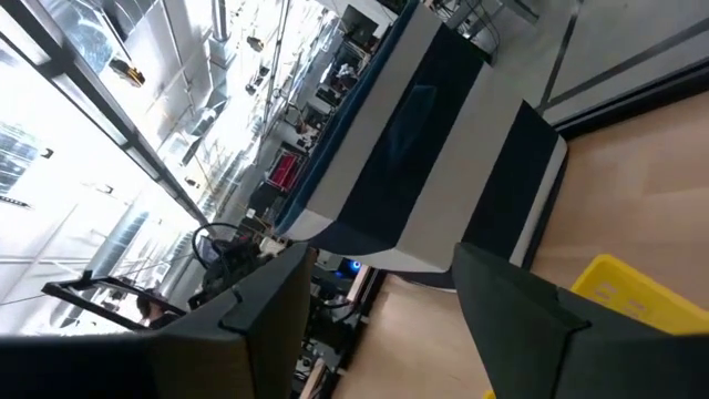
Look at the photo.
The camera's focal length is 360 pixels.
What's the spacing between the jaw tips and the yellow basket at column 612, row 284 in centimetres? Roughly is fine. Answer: 23 cm
